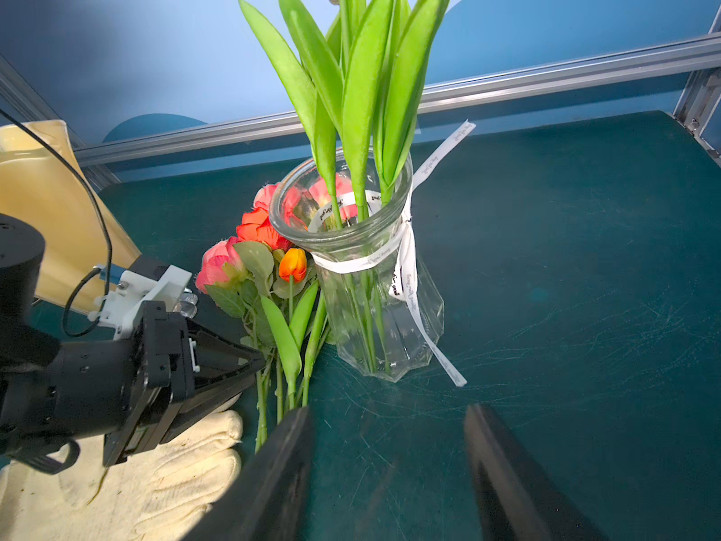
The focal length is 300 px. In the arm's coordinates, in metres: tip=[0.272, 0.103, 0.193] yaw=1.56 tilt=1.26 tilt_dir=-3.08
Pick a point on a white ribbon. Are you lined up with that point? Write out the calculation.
White ribbon: pixel (356, 262)
Spot straight below the gripper: (437, 519)
Gap right in the picture ≈ -0.027 m
Gap up in the picture ≈ 0.106 m
Picture right, in the arm's axes = (cos(yaw), sin(yaw)) = (cos(1.56), sin(1.56)) = (0.011, 1.000)
Picture up, in the arm's axes = (-sin(yaw), cos(yaw)) = (-1.000, 0.011)
Move = gap right × picture right + gap up × picture up = -0.027 × (0.011, 1.000) + 0.106 × (-1.000, 0.011) = (-0.106, -0.026) m
New position = tip + move = (0.272, 0.103) + (-0.106, -0.026) = (0.166, 0.077) m
Distance to move = √((-0.106)² + (-0.026)²) = 0.109 m
Lined up (within 0.02 m)? 0.109 ≥ 0.02, so no
